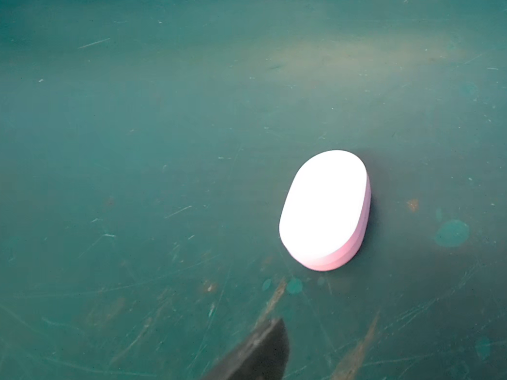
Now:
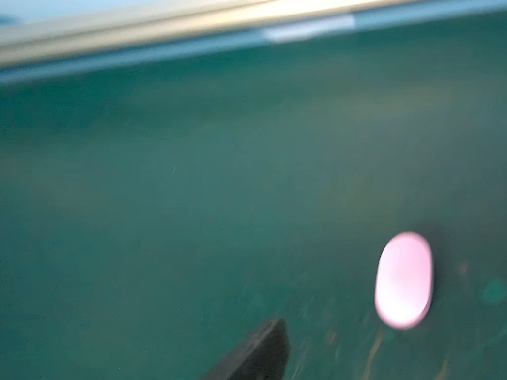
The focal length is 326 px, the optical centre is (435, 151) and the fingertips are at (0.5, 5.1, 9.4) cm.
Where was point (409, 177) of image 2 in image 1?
[353, 101]
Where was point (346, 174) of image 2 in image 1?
[272, 94]
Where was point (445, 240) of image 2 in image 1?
[390, 171]
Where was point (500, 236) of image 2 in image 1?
[463, 170]
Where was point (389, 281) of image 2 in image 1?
[302, 208]
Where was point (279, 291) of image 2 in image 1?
[142, 227]
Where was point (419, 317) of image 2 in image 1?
[341, 259]
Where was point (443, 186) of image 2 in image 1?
[394, 113]
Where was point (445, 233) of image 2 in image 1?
[391, 163]
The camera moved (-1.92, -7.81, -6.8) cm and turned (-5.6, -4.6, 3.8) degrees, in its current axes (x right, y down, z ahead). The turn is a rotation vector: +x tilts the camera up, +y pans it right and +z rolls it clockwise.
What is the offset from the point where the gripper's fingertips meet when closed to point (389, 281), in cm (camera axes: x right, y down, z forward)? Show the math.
Same point in image 1: (302, 208)
Lens distortion: small
With the camera's turn undone = (302, 208) rotated by (5.6, 4.6, -3.8) degrees = (336, 182)
Parallax in y = 182 - 281 = -99 px
Pixels from centre = 182 - 151 = 31 px
Depth = (focal length × move down - pixels from centre × move ahead) / parallax = (326 × (-7.81) - 31 × (-6.8)) / (-99) = (-2546.06 - (-210.8)) / (-99) = -2335.26 / (-99) = 23.6 cm
Right of the camera ≈ -3.4 cm
Down from the camera ≈ 8.8 cm
Offset = (right, down, depth) - fingertips = (-3.4, 8.8, 23.6) - (0.5, 5.1, 9.4) = (-3.9, 3.7, 14.2) cm
Between the fingers? no
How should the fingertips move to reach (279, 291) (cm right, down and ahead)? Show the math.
Same point in image 1: (142, 227)
Lens distortion: small
With the camera's turn undone = (142, 227) rotated by (5.6, 4.6, -3.8) degrees = (195, 207)
Parallax in x = 195 - 279 = -84 px
Pixels from centre = 195 - 435 = -240 px
Depth = (focal length × move right - pixels from centre × move ahead) / parallax = (326 × (-1.92) - (-240) × (-6.8)) / (-84) = (-625.92 - 1632) / (-84) = -2257.92 / (-84) = 26.9 cm
Right of the camera ≈ -13.0 cm
Down from the camera ≈ 10.8 cm
Offset = (right, down, depth) - fingertips = (-13.0, 10.8, 26.9) - (0.5, 5.1, 9.4) = (-13.5, 5.7, 17.5) cm
Between the fingers? no
